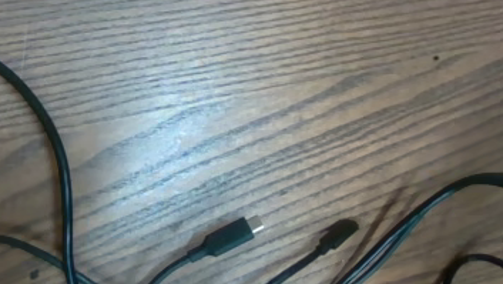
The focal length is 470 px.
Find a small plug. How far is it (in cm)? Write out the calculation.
Location: (237, 233)
Edges: (188, 257), (261, 221)
Size in the image = √((261 − 188)² + (257 − 221)²) = 81 px
Actual size ≈ 4.6 cm
Depth = focal length × actual size / size in the image = 470 × 4.6 / 81 = 26.7 cm
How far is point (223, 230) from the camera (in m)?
0.256
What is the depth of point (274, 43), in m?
0.262
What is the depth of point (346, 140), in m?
0.275
